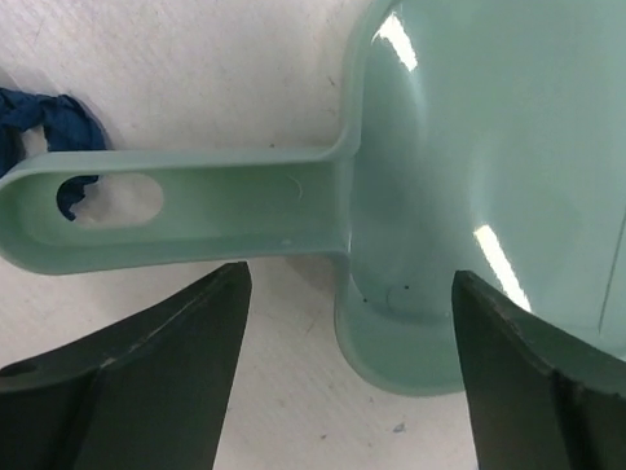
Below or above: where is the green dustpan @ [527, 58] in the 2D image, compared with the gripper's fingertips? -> Above.
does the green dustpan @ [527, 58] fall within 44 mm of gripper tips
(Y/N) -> N.
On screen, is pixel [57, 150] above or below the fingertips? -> Above.
